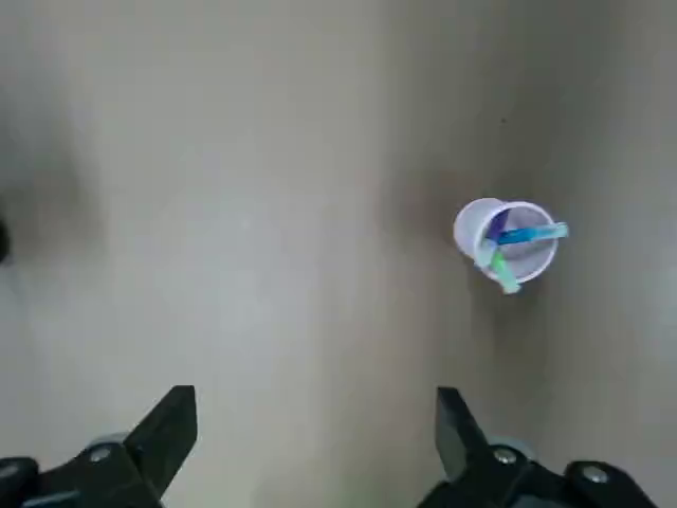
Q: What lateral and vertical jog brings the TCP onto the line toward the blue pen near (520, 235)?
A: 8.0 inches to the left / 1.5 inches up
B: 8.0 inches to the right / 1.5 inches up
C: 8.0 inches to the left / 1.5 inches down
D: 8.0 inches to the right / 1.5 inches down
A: B
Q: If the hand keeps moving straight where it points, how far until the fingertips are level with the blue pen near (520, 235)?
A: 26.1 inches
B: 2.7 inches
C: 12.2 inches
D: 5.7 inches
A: C
